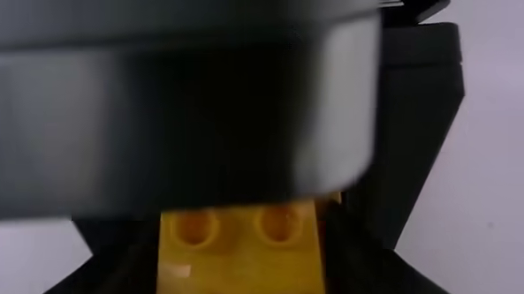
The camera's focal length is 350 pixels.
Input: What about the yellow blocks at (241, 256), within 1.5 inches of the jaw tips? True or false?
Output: true
